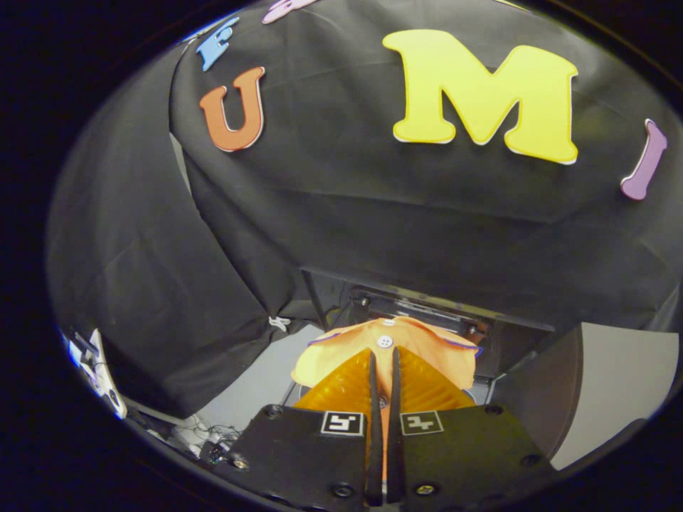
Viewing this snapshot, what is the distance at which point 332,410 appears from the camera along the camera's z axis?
0.072m

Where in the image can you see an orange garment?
[381,348]

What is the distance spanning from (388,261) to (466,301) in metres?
0.310

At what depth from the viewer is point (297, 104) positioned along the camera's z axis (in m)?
0.414

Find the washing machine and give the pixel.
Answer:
(516,341)

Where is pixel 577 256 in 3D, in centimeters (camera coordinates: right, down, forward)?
(59.9, -0.1, 35.1)

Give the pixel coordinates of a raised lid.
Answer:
(424, 313)

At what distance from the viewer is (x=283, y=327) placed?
120.4cm

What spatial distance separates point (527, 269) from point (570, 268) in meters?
0.141

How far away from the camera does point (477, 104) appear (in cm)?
26.2

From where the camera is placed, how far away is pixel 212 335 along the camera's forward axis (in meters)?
1.026

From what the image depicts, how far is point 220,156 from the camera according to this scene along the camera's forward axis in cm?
63.8

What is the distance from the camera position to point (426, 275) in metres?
0.659

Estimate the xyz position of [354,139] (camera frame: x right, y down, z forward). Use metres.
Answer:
(0.016, -0.288, 0.437)

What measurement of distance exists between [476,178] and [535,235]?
0.729ft

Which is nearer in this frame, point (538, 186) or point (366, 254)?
point (538, 186)

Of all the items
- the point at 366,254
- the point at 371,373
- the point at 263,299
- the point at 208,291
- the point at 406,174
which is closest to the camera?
the point at 371,373

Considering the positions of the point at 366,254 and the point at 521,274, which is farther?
the point at 366,254

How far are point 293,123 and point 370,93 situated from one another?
0.684 feet

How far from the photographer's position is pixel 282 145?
521 millimetres
